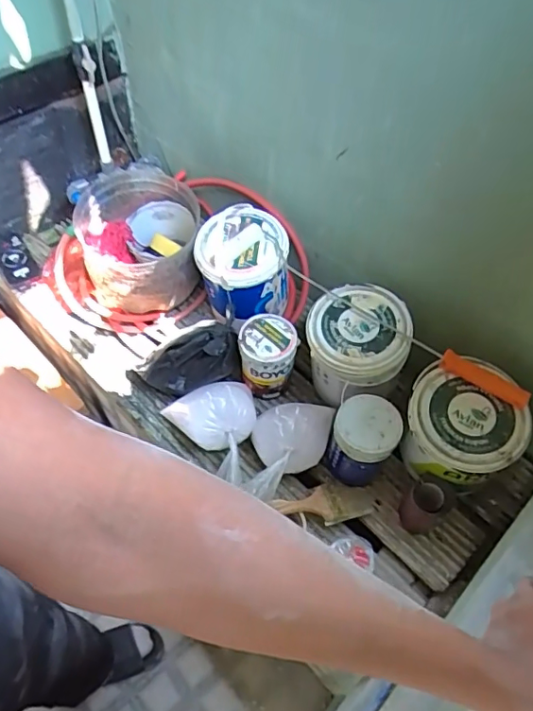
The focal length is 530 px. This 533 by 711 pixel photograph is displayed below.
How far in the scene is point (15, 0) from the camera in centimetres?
91.4

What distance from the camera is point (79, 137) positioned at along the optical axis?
1.15 m

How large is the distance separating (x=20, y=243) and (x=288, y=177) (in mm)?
621

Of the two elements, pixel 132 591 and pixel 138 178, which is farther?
pixel 138 178

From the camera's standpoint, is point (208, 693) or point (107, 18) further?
point (208, 693)

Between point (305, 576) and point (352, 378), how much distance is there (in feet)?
2.20

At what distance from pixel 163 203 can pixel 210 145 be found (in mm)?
194

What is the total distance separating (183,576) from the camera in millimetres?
245

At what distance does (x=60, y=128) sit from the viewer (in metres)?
1.11

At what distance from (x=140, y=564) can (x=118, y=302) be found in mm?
913

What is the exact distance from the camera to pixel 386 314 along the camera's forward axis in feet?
3.03

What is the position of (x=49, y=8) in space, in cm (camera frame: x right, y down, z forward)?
(-39.0, -62.3, 94.6)

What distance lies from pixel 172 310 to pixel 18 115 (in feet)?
1.58

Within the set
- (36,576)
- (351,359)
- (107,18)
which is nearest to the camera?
(36,576)

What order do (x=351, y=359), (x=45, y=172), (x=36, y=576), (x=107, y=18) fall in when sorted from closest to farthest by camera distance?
(x=36, y=576) < (x=351, y=359) < (x=107, y=18) < (x=45, y=172)

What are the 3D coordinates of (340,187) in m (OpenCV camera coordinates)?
(0.137, -0.310, 0.973)

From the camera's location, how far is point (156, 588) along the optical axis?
0.24m

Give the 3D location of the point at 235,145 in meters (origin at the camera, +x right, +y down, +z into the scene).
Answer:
(-0.064, -0.441, 1.102)

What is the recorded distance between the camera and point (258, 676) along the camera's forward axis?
1.26 m

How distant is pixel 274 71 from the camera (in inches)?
34.15

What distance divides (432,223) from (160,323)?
586mm

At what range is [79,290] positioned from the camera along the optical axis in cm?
112.6

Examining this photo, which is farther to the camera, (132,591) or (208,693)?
(208,693)
